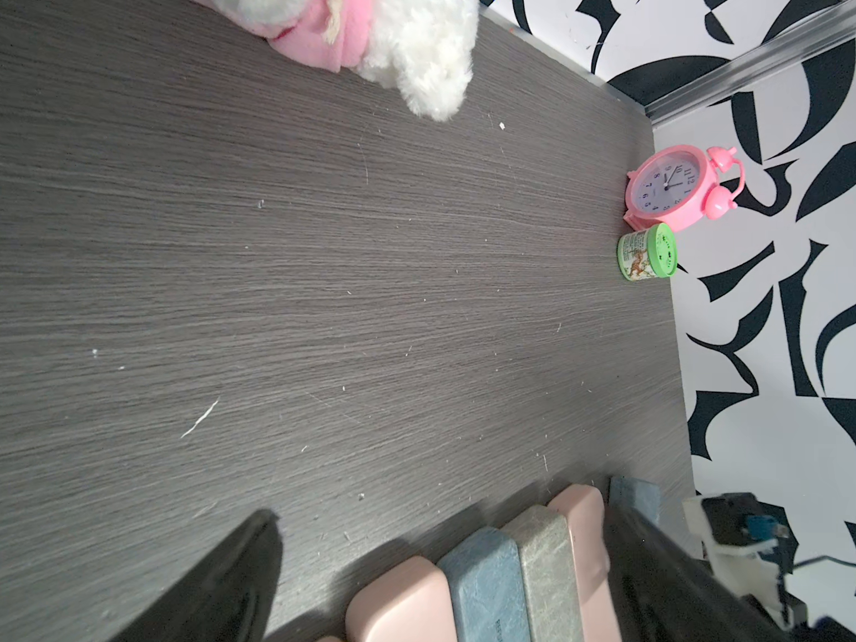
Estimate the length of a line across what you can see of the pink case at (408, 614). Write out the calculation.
Physical span ≈ 7.3 cm
Edge pixels: (346, 624), (452, 608)
Span in pixels = √((452 − 346)² + (624 − 608)²) = 107 px
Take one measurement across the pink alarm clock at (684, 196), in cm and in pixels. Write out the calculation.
Physical span ≈ 10.9 cm
Edge pixels: (683, 228), (686, 145)
Span in pixels = √((686 − 683)² + (228 − 145)²) = 83 px
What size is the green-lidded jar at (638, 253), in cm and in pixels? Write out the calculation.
Physical span ≈ 7.9 cm
Edge pixels: (617, 257), (676, 248)
Span in pixels = √((676 − 617)² + (257 − 248)²) = 60 px
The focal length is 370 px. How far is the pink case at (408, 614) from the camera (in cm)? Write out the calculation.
Distance from the camera = focal length × physical span ÷ span in pixels = 370 × 7.3 ÷ 107 = 25.2 cm
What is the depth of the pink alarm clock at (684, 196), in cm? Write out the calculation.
Distance from the camera = focal length × physical span ÷ span in pixels = 370 × 10.9 ÷ 83 = 48.6 cm
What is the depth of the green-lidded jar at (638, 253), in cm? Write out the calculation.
Distance from the camera = focal length × physical span ÷ span in pixels = 370 × 7.9 ÷ 60 = 48.7 cm
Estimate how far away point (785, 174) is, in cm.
56.6
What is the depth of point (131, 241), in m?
0.193
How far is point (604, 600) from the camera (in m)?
0.369
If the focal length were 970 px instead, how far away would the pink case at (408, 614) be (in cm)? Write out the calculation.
Distance from the camera = focal length × physical span ÷ span in pixels = 970 × 7.3 ÷ 107 = 66.2 cm
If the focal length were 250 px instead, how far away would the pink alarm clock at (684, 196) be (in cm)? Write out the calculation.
Distance from the camera = focal length × physical span ÷ span in pixels = 250 × 10.9 ÷ 83 = 32.8 cm
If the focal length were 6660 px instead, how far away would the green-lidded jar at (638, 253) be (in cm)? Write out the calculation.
Distance from the camera = focal length × physical span ÷ span in pixels = 6660 × 7.9 ÷ 60 = 876.9 cm
